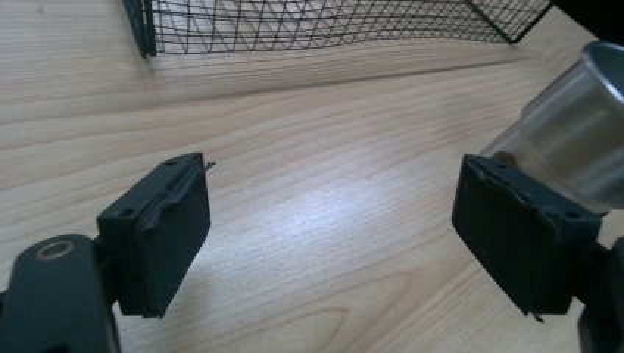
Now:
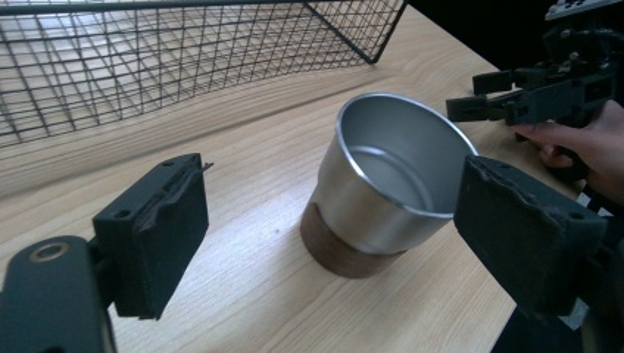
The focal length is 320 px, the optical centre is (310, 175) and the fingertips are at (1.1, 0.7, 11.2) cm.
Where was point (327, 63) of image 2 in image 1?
[470, 35]
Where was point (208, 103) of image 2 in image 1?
[370, 51]
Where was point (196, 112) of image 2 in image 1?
[361, 56]
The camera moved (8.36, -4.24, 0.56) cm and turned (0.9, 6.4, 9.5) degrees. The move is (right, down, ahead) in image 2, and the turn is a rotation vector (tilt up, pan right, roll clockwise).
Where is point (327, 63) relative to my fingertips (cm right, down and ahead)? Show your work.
Match in image 1: (470, 35)
Lens distortion: small
Corrected for the turn = (470, 35) rotated by (-0.9, -6.4, -9.5) degrees = (404, 26)
Parallax in x = 404 − 327 = 77 px
Pixels from centre = 404 − 310 = 94 px
Depth = (focal length × move right − pixels from centre × move ahead) ÷ parallax = (320 × 8.36 − 94 × 0.56) ÷ 77 = (2675.2 − 52.64) ÷ 77 = 2622.56 ÷ 77 = 34.1 cm
Right of the camera = (x − centre x) × depth ÷ focal length = (327 − 310) × 34.1 ÷ 320 = 1.8 cm
Down from the camera = (y − centre y) × depth ÷ focal length = (63 − 175) × 34.1 ÷ 320 = -11.9 cm
Offset = (right, down, depth) − fingertips = (1.8, -11.9, 34.1) − (1.1, 0.7, 11.2) = (0.7, -12.6, 22.9) cm
Between the fingers? no
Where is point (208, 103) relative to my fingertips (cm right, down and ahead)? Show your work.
Match in image 1: (370, 51)
Lens distortion: small
Corrected for the turn = (370, 51) rotated by (-0.9, -6.4, -9.5) degrees = (313, 53)
Parallax in x = 313 − 208 = 105 px
Pixels from centre = 313 − 310 = 3 px
Depth = (focal length × move right − pixels from centre × move ahead) ÷ parallax = (320 × 8.36 − 3 × 0.56) ÷ 105 = (2675.2 − 1.68) ÷ 105 = 2673.52 ÷ 105 = 25.5 cm
Right of the camera = (x − centre x) × depth ÷ focal length = (208 − 310) × 25.5 ÷ 320 = -8.1 cm
Down from the camera = (y − centre y) × depth ÷ focal length = (103 − 175) × 25.5 ÷ 320 = -5.7 cm
Offset = (right, down, depth) − fingertips = (-8.1, -5.7, 25.5) − (1.1, 0.7, 11.2) = (-9.2, -6.4, 14.3) cm
Between the fingers? no
